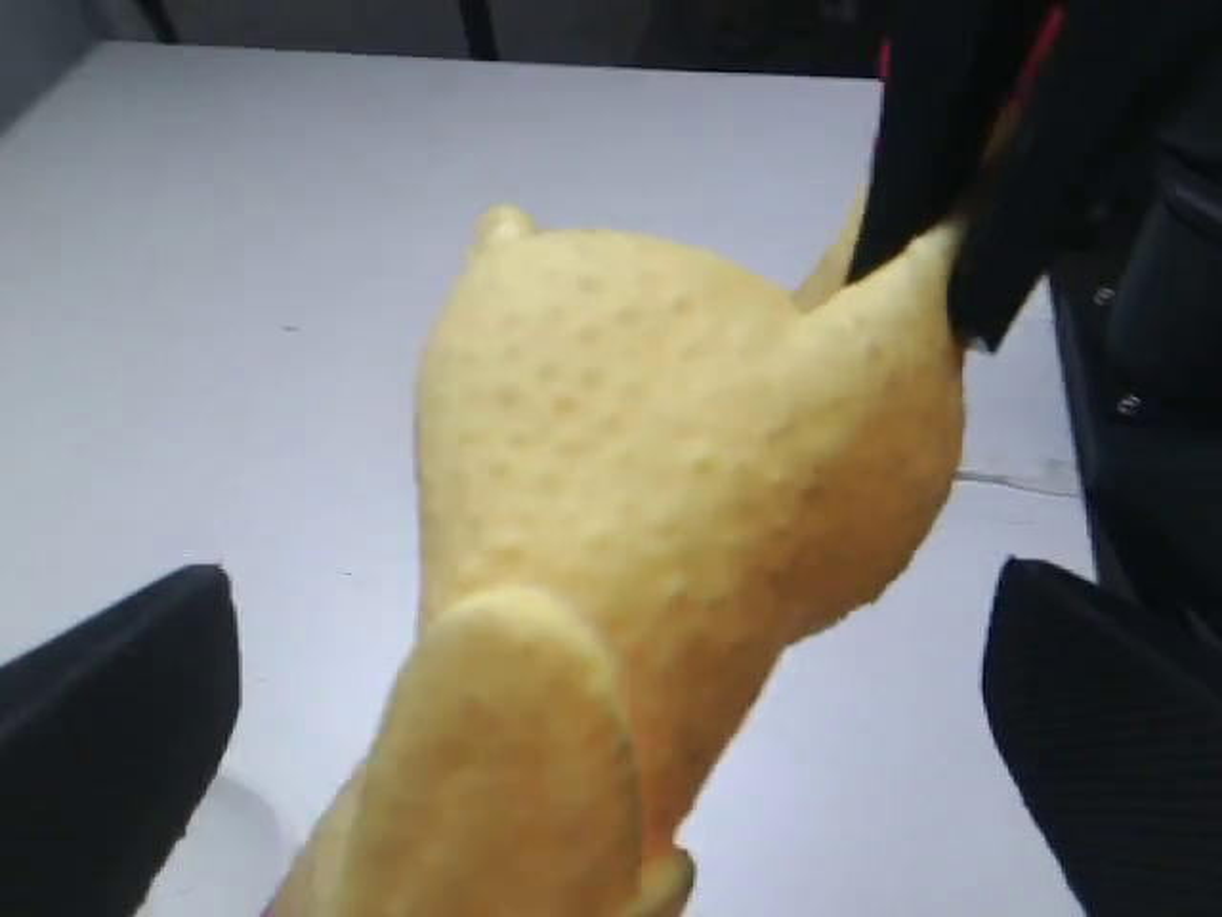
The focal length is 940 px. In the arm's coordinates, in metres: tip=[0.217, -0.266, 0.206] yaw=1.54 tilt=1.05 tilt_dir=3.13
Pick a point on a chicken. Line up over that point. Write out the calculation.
Chicken: pixel (669, 480)
Spot straight below the gripper: (620, 666)
Offset right in the image ≈ 0.006 m
Offset up in the image ≈ 0.008 m
Image right, in the arm's axes = (cos(yaw), sin(yaw)) = (cos(1.54), sin(1.54)) = (0.031, 1.000)
Image up, in the arm's axes = (-sin(yaw), cos(yaw)) = (-1.000, 0.031)
Move = offset right · image right + offset up · image up = 0.006 · (0.031, 1.000) + 0.008 · (-1.000, 0.031) = (-0.008, 0.006) m
Goal = tip + move = (0.217, -0.266) + (-0.008, 0.006) = (0.209, -0.260) m
Distance to move = √((-0.008)² + 0.006²) = 0.010 m
Lined up before moving (within 0.02 m)? 0.010 < 0.02, so yes
